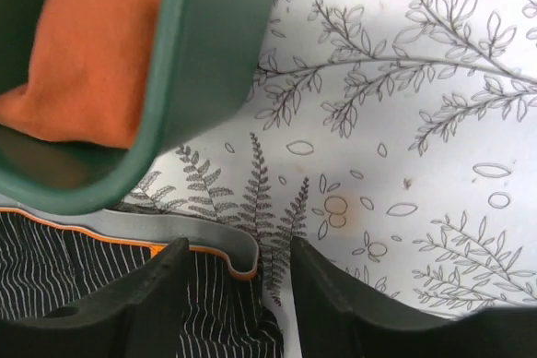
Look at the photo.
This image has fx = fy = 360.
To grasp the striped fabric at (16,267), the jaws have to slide left.
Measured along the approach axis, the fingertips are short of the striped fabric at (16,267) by 2.3 cm.
